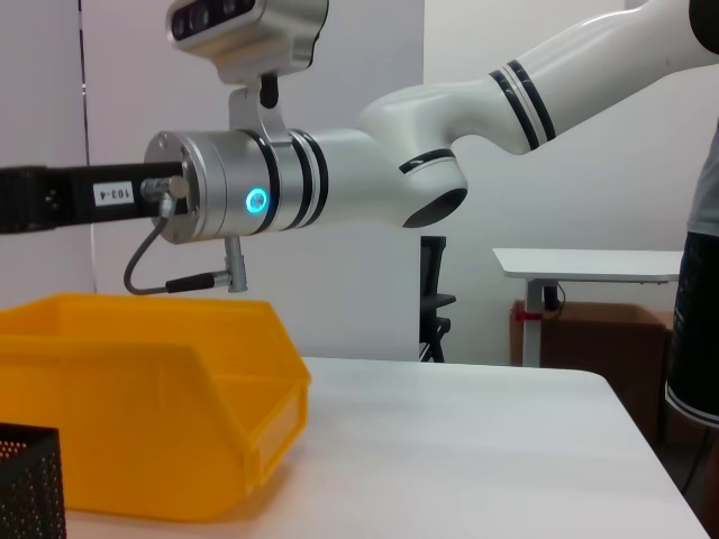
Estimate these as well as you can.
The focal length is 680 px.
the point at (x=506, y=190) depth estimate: 261.7cm
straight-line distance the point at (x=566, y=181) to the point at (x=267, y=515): 236.1cm
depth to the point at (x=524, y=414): 61.4cm
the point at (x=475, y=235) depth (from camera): 266.5cm
